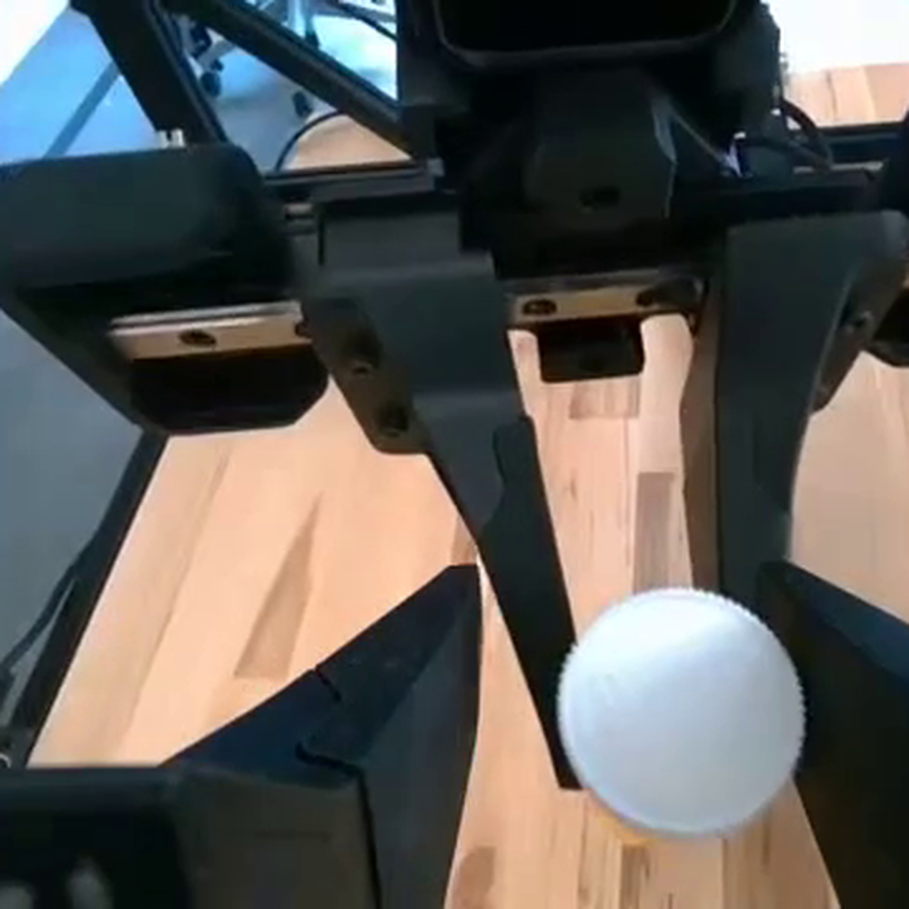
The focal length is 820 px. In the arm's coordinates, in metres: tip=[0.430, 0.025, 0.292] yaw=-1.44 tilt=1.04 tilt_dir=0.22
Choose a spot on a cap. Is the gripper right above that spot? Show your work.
Cap: at (683, 713)
Spot straight below the gripper: below the picture
Offset right in the picture ≈ 0.004 m
Offset up in the picture ≈ -0.021 m (as if seen from straight overhead; perspective puts the point's pixel above the landing spot)
Picture right, in the arm's axes = (cos(yaw), sin(yaw)) = (cos(-1.44), sin(-1.44)) = (0.130, -0.991)
Picture up, in the arm's axes = (-sin(yaw), cos(yaw)) = (0.991, 0.130)
Move = offset right × picture right + offset up × picture up = 0.004 × (0.130, -0.991) + (-0.021) × (0.991, 0.130) = (-0.020, -0.007) m
Target = tip + move = (0.430, 0.025) + (-0.020, -0.007) = (0.410, 0.018) m
Distance to move = √((-0.020)² + (-0.007)²) = 0.021 m
Lined up (within 0.02 m)? 0.021 ≥ 0.02, so no
